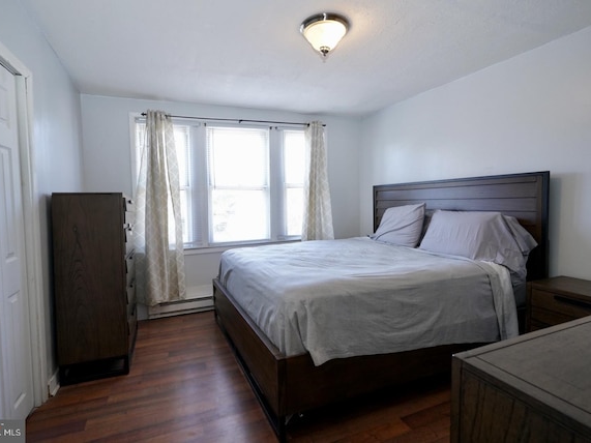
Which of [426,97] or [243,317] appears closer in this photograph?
[243,317]

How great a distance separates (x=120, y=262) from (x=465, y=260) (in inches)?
106

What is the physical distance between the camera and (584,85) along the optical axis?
2.28 metres

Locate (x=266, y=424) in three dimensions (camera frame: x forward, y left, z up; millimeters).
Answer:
(1775, 173, -1204)

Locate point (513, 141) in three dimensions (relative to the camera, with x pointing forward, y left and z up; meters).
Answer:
(2.72, -1.92, 0.71)

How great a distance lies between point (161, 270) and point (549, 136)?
3.88m

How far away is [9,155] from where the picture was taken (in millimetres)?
1676

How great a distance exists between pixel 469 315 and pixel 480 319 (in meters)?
0.11

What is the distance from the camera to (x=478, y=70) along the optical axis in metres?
2.95

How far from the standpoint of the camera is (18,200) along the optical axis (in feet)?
5.72

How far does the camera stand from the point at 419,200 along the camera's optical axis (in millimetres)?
3530

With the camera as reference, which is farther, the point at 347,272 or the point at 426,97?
the point at 426,97

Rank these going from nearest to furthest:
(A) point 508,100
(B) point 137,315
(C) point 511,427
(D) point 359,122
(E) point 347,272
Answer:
(C) point 511,427 → (E) point 347,272 → (A) point 508,100 → (B) point 137,315 → (D) point 359,122

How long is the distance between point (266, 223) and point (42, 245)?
2.57 m

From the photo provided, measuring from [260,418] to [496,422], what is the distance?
5.03 feet

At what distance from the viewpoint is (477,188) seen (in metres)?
2.92

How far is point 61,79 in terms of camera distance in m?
2.54

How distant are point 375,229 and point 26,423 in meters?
3.88

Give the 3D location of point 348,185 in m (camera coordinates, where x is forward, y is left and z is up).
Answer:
(4.65, -0.80, 0.55)

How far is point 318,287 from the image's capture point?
1769 millimetres

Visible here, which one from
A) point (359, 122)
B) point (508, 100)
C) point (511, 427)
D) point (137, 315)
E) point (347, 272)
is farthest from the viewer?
point (359, 122)

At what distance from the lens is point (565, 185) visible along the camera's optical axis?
241cm

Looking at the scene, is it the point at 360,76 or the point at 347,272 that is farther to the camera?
the point at 360,76
